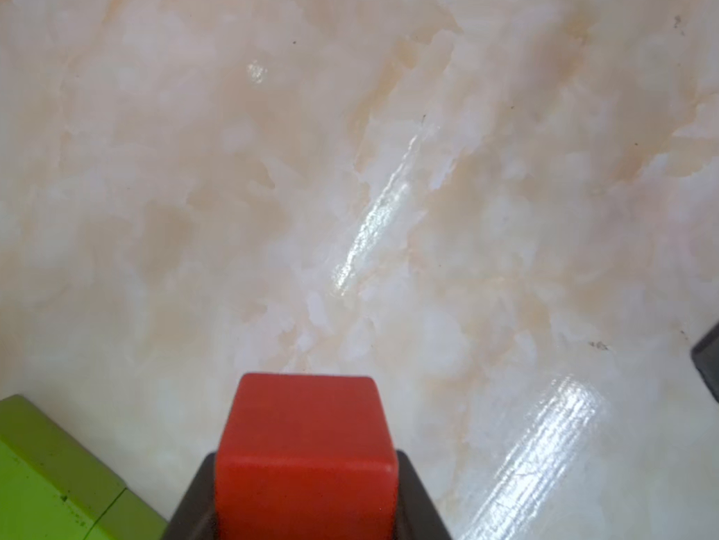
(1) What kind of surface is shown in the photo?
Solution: A glossy, marble-patterned surface
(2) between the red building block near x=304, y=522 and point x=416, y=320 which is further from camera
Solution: Point x=416, y=320
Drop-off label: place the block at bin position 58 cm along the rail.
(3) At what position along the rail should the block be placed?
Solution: The block should be placed at 58 cm along the rail.
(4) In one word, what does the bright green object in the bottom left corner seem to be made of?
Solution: Plastic
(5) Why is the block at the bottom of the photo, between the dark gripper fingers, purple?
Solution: It isn't purple; it's red.
